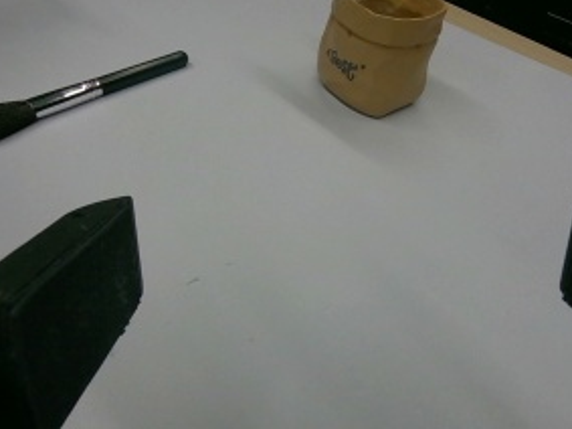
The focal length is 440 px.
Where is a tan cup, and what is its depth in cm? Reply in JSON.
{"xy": [383, 29], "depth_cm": 27.6}
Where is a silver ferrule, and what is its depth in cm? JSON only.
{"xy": [53, 102], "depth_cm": 28.7}
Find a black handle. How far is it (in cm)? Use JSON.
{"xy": [118, 79], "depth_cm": 31.2}
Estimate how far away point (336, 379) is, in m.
0.186
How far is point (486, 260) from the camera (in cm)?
24.0
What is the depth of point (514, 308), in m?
0.220
